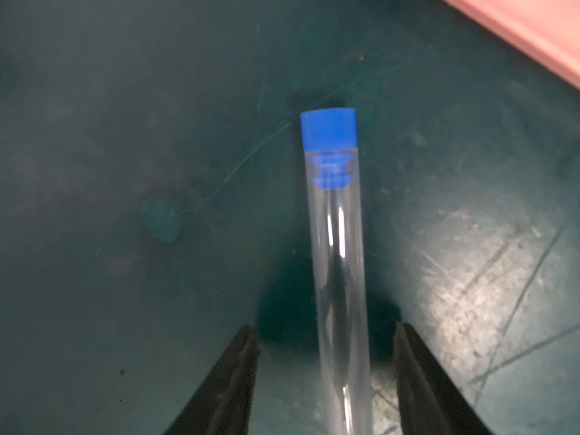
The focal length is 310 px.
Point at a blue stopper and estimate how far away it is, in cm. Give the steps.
Position in the image: (327, 124)
Endpoints: (302, 132), (356, 127)
Size in the image = √((356 − 302)² + (132 − 127)²) = 54 px
Real size ≈ 1.5 cm
Depth = focal length × real size / size in the image = 310 × 1.5 / 54 = 8.6 cm
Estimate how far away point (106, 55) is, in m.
0.097
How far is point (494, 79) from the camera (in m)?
0.085
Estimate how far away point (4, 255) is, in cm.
10.5
